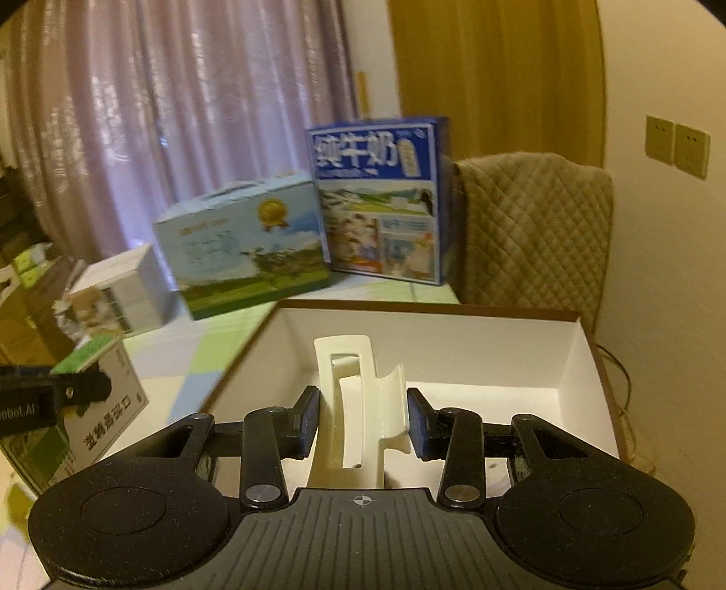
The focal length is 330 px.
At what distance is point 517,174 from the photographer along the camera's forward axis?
58.7 cm

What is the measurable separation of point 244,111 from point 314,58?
0.375m

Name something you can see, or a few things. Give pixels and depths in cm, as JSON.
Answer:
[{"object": "open brown box", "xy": [585, 358], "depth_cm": 28.1}]

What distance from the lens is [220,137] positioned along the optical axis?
123.5cm

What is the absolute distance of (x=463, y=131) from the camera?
570 mm

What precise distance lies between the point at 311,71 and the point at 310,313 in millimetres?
1202

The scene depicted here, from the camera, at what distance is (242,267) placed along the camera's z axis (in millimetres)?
560

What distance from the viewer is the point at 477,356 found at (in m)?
0.367

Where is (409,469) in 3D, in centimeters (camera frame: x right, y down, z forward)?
(4.4, 14.6, 29.7)

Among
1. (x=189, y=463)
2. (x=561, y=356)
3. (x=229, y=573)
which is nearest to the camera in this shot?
(x=229, y=573)

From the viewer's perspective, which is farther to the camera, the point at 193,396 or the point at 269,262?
the point at 269,262

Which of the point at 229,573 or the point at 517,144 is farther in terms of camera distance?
the point at 517,144

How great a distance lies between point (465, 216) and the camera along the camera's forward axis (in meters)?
0.606

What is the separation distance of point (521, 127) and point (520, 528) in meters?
0.737

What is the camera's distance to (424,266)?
1.872ft

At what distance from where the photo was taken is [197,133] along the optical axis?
3.935 feet

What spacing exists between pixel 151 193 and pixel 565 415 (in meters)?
1.712

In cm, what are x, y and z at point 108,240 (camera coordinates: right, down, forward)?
(-131.5, -38.5, 137.3)
